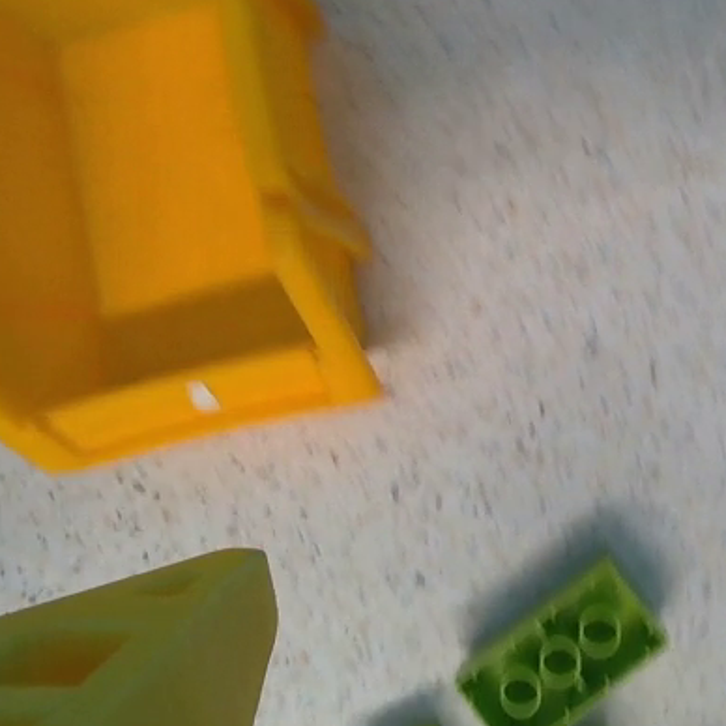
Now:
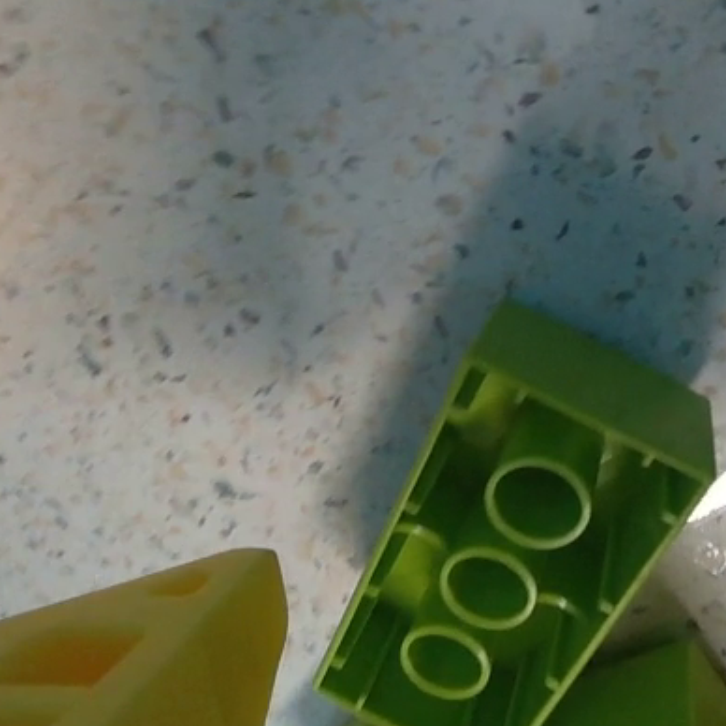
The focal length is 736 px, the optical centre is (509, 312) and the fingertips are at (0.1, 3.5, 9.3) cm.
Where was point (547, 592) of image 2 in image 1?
[581, 677]
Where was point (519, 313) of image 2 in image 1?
[610, 557]
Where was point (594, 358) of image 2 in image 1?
[633, 583]
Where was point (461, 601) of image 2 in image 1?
[546, 669]
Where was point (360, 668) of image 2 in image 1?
[475, 687]
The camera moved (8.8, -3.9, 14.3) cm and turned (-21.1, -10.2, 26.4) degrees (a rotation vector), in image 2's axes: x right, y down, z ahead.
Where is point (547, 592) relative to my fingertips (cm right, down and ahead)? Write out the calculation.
Same point in image 1: (581, 677)
Lens distortion: small
Corrected for the turn = (581, 677) rotated by (21.1, 10.2, -26.4) degrees = (791, 304)
Parallax in y = 304 − 592 = -288 px
Pixels from centre = 304 − 312 = -8 px
Depth = (focal length × move down − pixels from centre × move ahead) / parallax = (736 × (-3.9) − (-8) × 14.3) / (-288) = (-2870.4 − (-114.4)) / (-288) = -2756 / (-288) = 9.6 cm
Right of the camera = (x − centre x) × depth / focal length = (547 − 509) × 9.6 / 736 = 0.5 cm
Down from the camera = (y − centre y) × depth / focal length = (592 − 312) × 9.6 / 736 = 3.7 cm
Offset = (right, down, depth) − fingertips = (0.5, 3.7, 9.6) − (0.1, 3.5, 9.3) = (0.4, 0.2, 0.3) cm
Would closing now pinch that exact spot? yes
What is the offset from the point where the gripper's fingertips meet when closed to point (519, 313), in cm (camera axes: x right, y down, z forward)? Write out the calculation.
Same point in image 1: (610, 557)
Lens distortion: small
Corrected for the turn = (610, 557) rotated by (21.1, 10.2, -26.4) degrees = (778, 190)
Parallax in x = 778 − 519 = 259 px
Pixels from centre = 778 − 509 = 269 px
Depth = (focal length × move right − pixels from centre × move ahead) / parallax = (736 × 8.8 − 269 × 14.3) / 259 = (6476.8 − 3846.7) / 259 = 2630.1 / 259 = 10.2 cm
Right of the camera = (x − centre x) × depth / focal length = (519 − 509) × 10.2 / 736 = 0.1 cm
Down from the camera = (y − centre y) × depth / focal length = (313 − 312) × 10.2 / 736 = 0.0 cm
Offset = (right, down, depth) − fingertips = (0.1, 0.0, 10.2) − (0.1, 3.5, 9.3) = (0.0, -3.5, 0.9) cm
Would closing now pinch that exact spot? no
